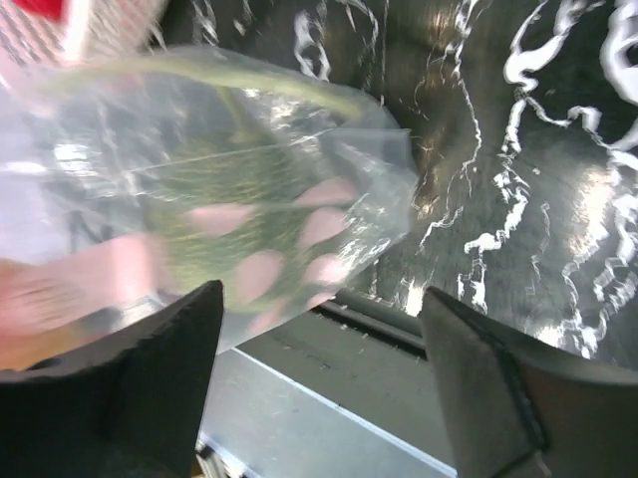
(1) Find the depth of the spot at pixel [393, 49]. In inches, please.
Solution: 8.6 inches.
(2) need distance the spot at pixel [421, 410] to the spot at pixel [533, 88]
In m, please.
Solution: 0.275 meters.
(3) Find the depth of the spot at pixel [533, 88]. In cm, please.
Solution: 18.8 centimeters.
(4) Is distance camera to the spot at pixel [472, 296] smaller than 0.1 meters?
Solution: Nope.
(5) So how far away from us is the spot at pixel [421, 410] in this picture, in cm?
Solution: 34.5 centimeters.
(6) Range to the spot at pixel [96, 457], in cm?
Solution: 7.1 centimeters.
